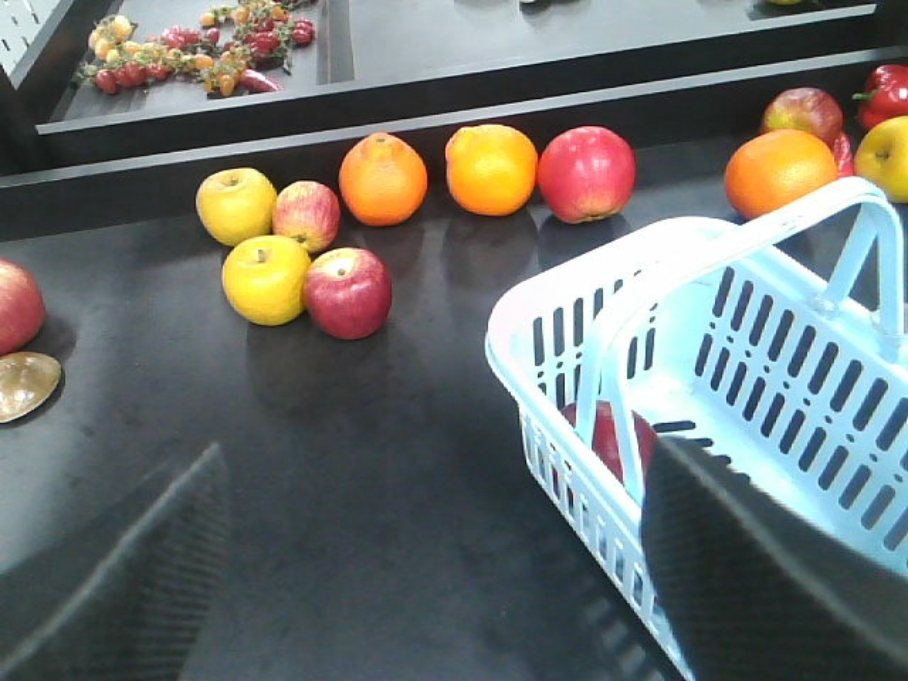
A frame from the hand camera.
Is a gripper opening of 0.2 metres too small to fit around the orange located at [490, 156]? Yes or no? No.
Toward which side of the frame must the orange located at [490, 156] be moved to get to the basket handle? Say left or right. right
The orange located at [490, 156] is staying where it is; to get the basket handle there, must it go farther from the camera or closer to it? farther
